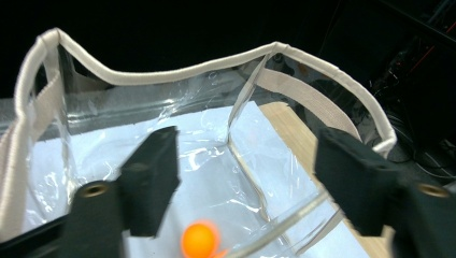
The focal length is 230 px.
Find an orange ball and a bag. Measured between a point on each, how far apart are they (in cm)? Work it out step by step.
Orange ball: pixel (199, 240), depth ≈ 27.6 cm
Bag: pixel (177, 73), depth ≈ 18.1 cm
Offset in the image plane ≈ 17.5 cm
Depth offset = 27.6 - 18.1 = 9.5 cm
Total distance = sqrt(offset in the image plane^2 + depth offset^2) = sqrt(17.5^2 + 9.5^2) = 19.9 cm
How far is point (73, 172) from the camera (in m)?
0.312
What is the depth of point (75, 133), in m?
0.352
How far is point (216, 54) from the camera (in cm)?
121.4
